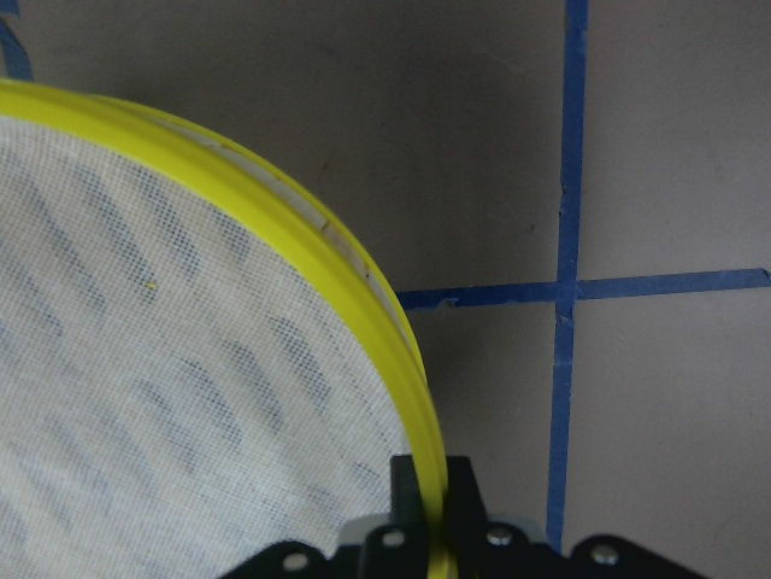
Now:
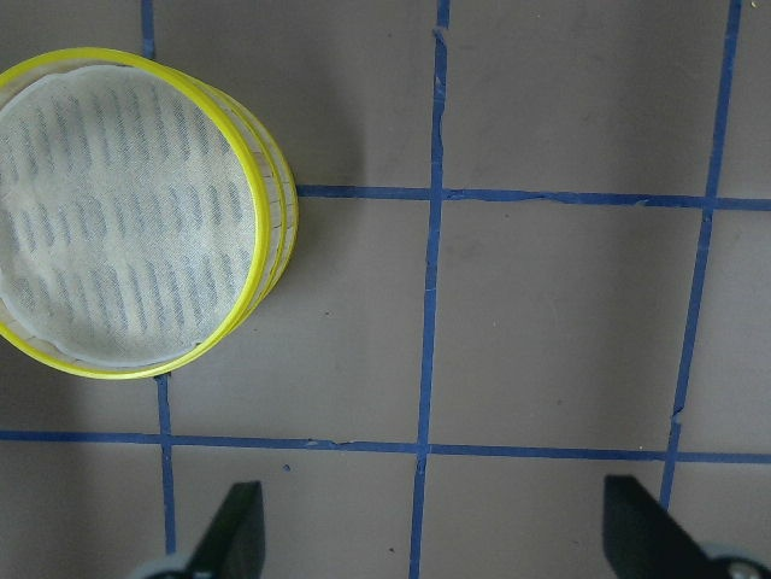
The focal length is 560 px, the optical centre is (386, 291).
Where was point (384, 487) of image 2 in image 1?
out of view
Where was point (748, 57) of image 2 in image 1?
[610, 26]
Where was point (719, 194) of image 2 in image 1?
[581, 274]
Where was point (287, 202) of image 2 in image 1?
out of view
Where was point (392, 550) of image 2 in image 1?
out of view
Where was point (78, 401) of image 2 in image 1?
out of view
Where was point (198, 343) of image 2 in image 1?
out of view
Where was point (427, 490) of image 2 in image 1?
out of view
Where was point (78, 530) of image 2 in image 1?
out of view
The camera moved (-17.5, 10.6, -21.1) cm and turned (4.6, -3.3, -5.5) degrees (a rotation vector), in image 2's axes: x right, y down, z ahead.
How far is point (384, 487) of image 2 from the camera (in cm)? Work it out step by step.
Match in image 1: out of view, so can't triangulate
Estimated depth ≈ 54.5 cm
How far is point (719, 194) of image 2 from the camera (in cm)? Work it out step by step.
Match in image 1: (581, 274)
Lens distortion: small
Corrected for the turn = (581, 274) rotated by (-4.6, 3.3, 5.5) degrees = (617, 340)
Shift in y = 340 - 194 = 146 px
Pixels from centre = 340 - 291 = 49 px
Depth = (focal length × move down - pixels from centre × move ahead) / shift = (560 × 10.6 - 49 × (-21.1)) / 146 = (5936 - (-1033.9)) / 146 = 6969.9 / 146 = 47.7 cm
